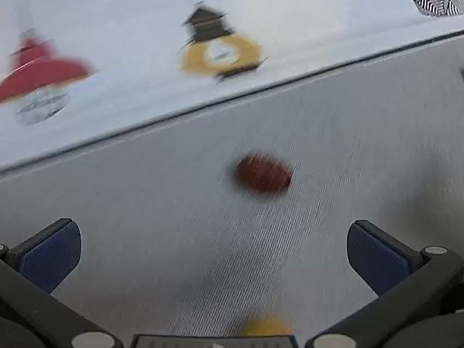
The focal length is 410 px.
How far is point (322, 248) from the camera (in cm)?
22.3
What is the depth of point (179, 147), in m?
0.257
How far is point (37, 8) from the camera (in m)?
0.285
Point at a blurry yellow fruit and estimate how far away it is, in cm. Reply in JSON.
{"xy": [258, 327], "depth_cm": 18.8}
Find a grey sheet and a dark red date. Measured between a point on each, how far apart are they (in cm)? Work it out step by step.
Grey sheet: pixel (394, 153), depth ≈ 26.1 cm
Dark red date: pixel (262, 174), depth ≈ 23.3 cm
Difference in the image plane ≈ 9.5 cm
Depth difference = 26.1 - 23.3 = 2.8 cm
Total distance = √(difference in the image plane² + depth difference²) = √(9.5² + 2.8²) = 9.9 cm
